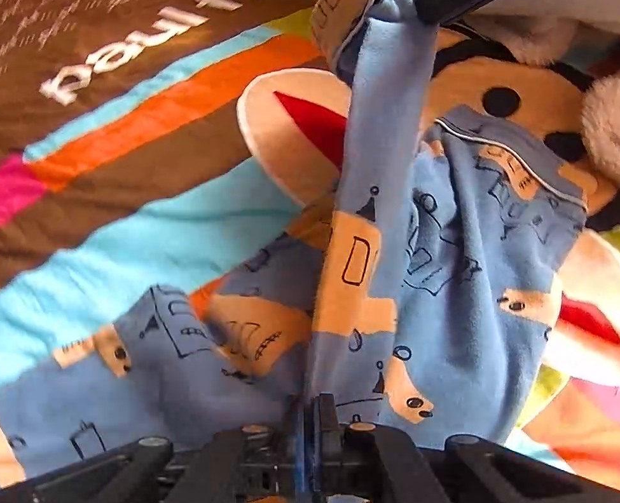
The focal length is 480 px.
Q: Give me the depth of the spot at (498, 29).
a: 21.2 cm
b: 69.0 cm
c: 38.2 cm
A: c
Q: Give me the depth of the spot at (404, 394).
a: 9.9 cm
b: 44.4 cm
c: 94.1 cm
d: 21.0 cm
A: d
Q: Does the camera see the spot at (613, 244) at a greater distance than the spot at (564, 450)?
a: No
b: Yes
A: b
